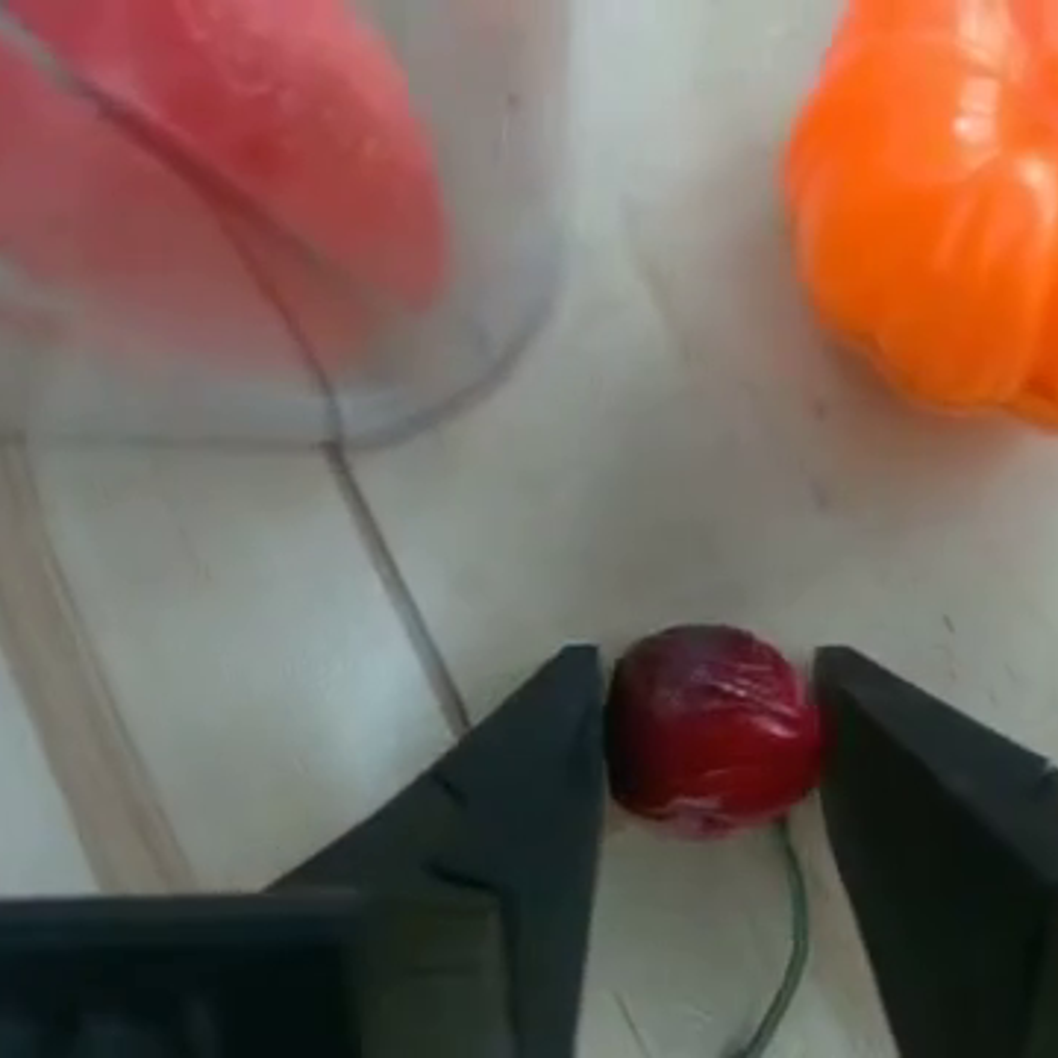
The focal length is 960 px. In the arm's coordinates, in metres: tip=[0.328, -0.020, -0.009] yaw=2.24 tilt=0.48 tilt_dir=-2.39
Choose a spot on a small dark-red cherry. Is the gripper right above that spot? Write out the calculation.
Small dark-red cherry: at (712, 730)
Where the gripper would land: (736, 691)
Offset right in the picture ≈ -0.003 m
Offset up in the picture ≈ -0.004 m
Picture right, in the arm's axes = (cos(yaw), sin(yaw)) = (cos(2.24), sin(2.24)) = (-0.620, 0.784)
Picture up, in the arm's axes = (-sin(yaw), cos(yaw)) = (-0.784, -0.620)
Move = offset right × picture right + offset up × picture up = -0.003 × (-0.620, 0.784) + (-0.004) × (-0.784, -0.620) = (0.005, 0.000) m
New position = tip + move = (0.328, -0.020) + (0.005, 0.000) = (0.333, -0.020) m
Distance to move = √(0.005² + 0.000²) = 0.005 m
Lined up (within 0.02 m)? 0.005 < 0.02, so yes
